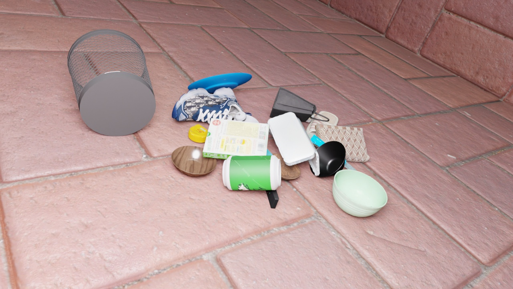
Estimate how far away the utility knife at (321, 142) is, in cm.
116.1
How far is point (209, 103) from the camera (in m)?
1.115
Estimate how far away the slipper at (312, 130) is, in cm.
133.4
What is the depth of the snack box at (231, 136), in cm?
101.1
